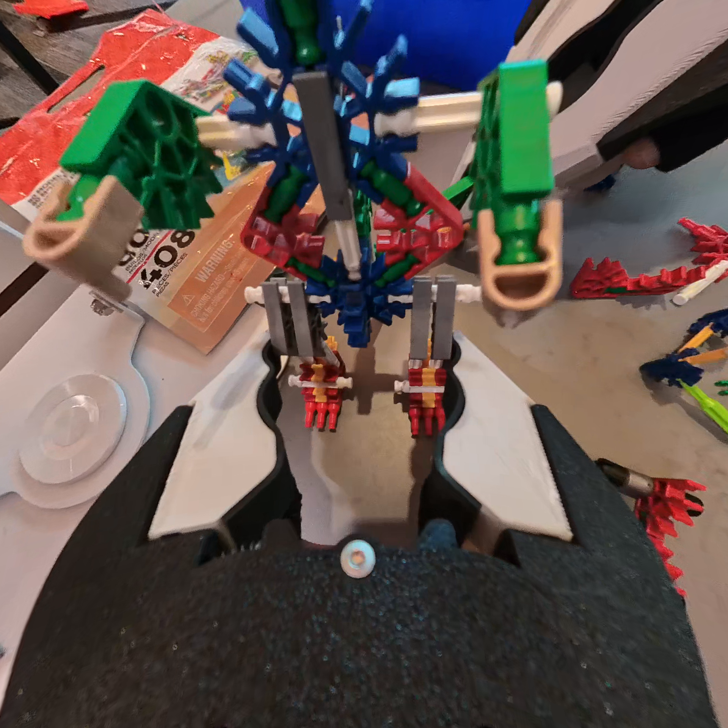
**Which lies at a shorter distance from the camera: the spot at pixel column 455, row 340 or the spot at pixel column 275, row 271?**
spot at pixel column 455, row 340

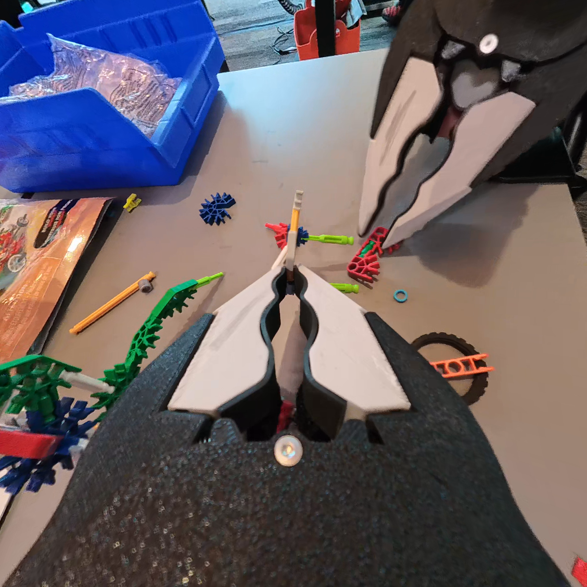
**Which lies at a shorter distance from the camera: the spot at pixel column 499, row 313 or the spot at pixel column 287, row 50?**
spot at pixel column 499, row 313

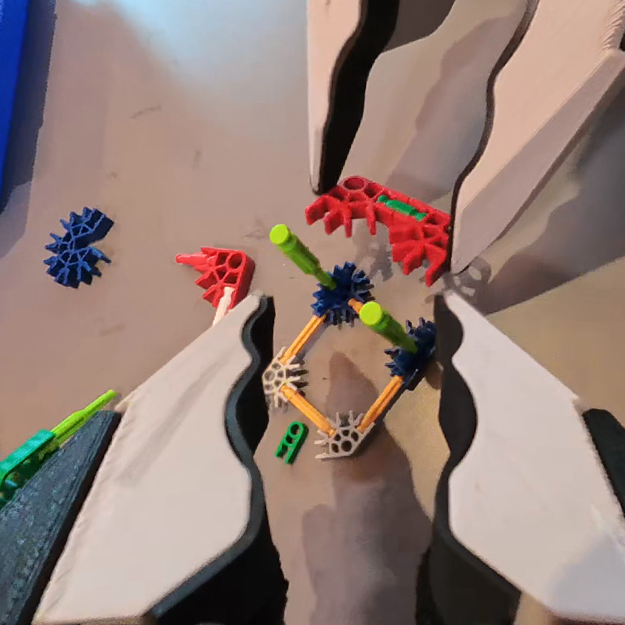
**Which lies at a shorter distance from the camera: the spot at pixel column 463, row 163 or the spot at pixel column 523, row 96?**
spot at pixel column 523, row 96

